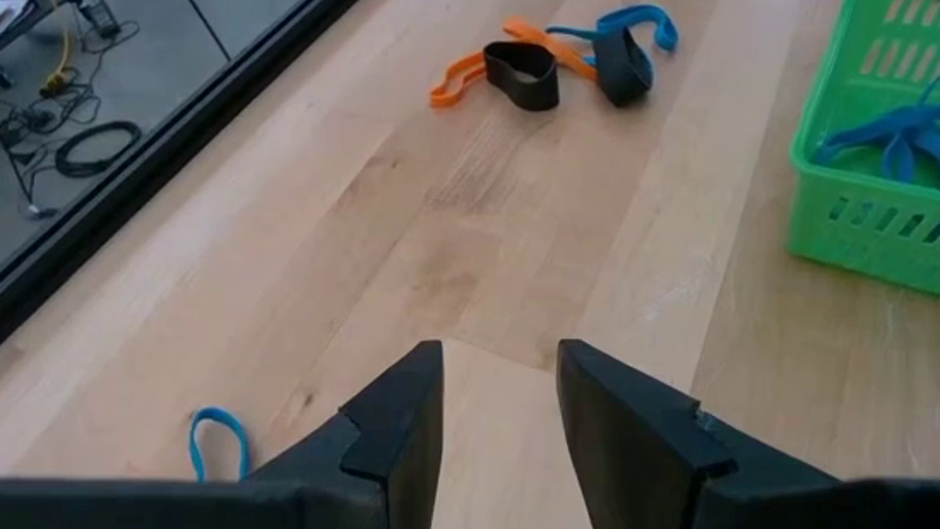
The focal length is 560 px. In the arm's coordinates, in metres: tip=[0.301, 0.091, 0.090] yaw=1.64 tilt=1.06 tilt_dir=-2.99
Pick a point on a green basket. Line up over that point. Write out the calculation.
Green basket: pixel (903, 231)
Where the gripper would land: (524, 524)
Error right in the picture ≈ 0.137 m
Error up in the picture ≈ 0.077 m
Picture right, in the arm's axes = (cos(yaw), sin(yaw)) = (cos(1.64), sin(1.64)) = (-0.069, 0.998)
Picture up, in the arm's axes = (-sin(yaw), cos(yaw)) = (-0.998, -0.069)
Move = error right × picture right + error up × picture up = 0.137 × (-0.069, 0.998) + 0.077 × (-0.998, -0.069) = (-0.086, 0.131) m
Goal = tip + move = (0.301, 0.091) + (-0.086, 0.131) = (0.215, 0.222) m
Distance to move = √((-0.086)² + 0.131²) = 0.157 m
Lined up already (within 0.02 m)? 0.157 ≥ 0.02, so no
